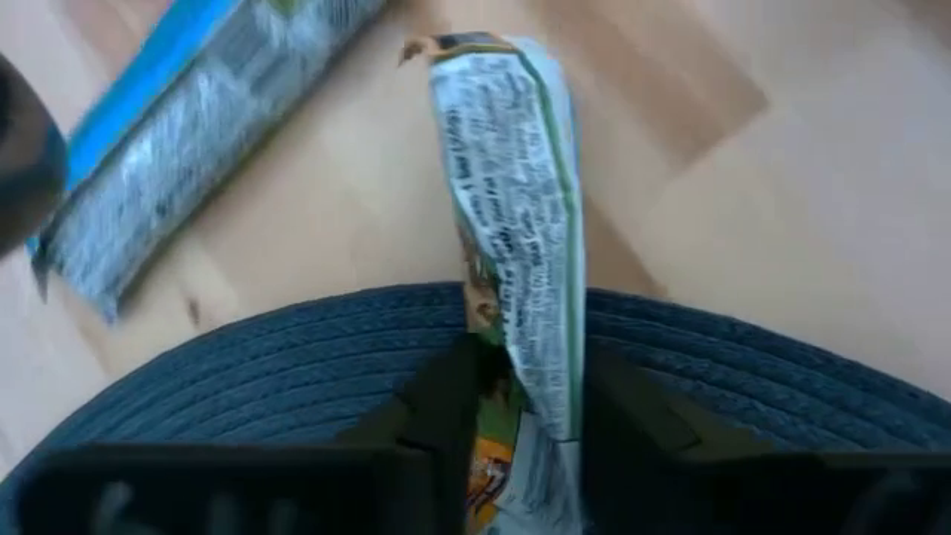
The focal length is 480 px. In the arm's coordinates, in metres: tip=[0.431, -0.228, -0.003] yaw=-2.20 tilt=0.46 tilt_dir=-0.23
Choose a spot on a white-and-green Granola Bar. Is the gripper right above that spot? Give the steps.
White-and-green Granola Bar: at (516, 253)
Where the gripper would land: (523, 355)
Gap right in the image ≈ 0.002 m
Gap up in the image ≈ 0.021 m
Image right, in the arm's axes = (cos(yaw), sin(yaw)) = (cos(-2.20), sin(-2.20)) = (-0.589, -0.808)
Image up, in the arm's axes = (-sin(yaw), cos(yaw)) = (0.808, -0.589)
Move = gap right * image right + gap up * image up = 0.002 * (-0.589, -0.808) + 0.021 * (0.808, -0.589) = (0.016, -0.014) m
Target = tip + move = (0.431, -0.228) + (0.016, -0.014) = (0.447, -0.242) m
Distance to move = sqrt(0.016^2 + (-0.014)^2) = 0.021 m
Lined up (within 0.02 m)? 0.021 >= 0.02, so no
